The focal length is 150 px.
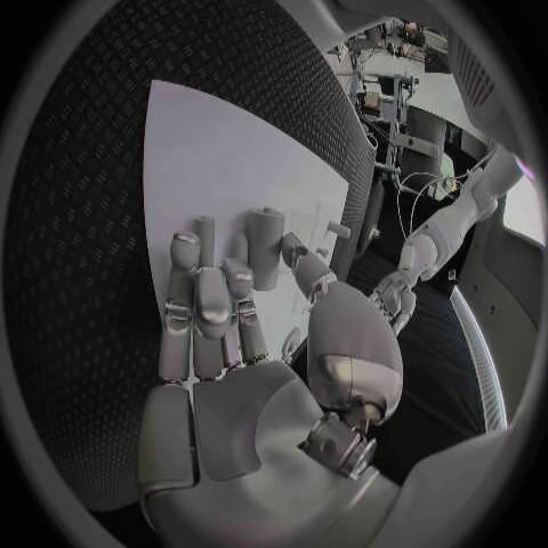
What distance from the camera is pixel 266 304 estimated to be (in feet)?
0.70

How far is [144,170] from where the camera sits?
0.07 meters

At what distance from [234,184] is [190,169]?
39 mm

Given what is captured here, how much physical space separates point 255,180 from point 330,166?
0.18 m

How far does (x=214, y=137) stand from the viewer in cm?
8.9

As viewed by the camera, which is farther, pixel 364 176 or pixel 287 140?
pixel 364 176

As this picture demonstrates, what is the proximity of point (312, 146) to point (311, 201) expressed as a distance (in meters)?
0.06

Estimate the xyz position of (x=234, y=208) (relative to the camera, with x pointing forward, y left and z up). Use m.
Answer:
(0.125, 0.030, 0.045)

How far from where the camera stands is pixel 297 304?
30.1 cm

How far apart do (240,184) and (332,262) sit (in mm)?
370

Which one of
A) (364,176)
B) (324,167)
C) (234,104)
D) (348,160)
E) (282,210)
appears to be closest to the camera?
(234,104)

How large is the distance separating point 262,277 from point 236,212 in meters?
0.05

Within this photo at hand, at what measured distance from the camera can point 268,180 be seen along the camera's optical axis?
14.2cm

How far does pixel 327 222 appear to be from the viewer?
274 millimetres

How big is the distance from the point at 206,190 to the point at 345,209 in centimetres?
37.1

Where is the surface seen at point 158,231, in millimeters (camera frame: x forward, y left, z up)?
(84, 74, 22)

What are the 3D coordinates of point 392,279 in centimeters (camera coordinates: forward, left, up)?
(34.5, -33.8, -1.3)

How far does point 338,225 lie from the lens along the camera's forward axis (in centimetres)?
26.4

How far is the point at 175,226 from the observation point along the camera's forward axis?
0.09m

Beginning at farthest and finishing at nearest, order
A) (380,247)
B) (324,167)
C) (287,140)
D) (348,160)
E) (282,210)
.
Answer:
(380,247) → (348,160) → (324,167) → (282,210) → (287,140)

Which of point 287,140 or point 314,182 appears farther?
point 314,182

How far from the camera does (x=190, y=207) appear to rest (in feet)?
0.32

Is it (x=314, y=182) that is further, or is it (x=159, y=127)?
(x=314, y=182)
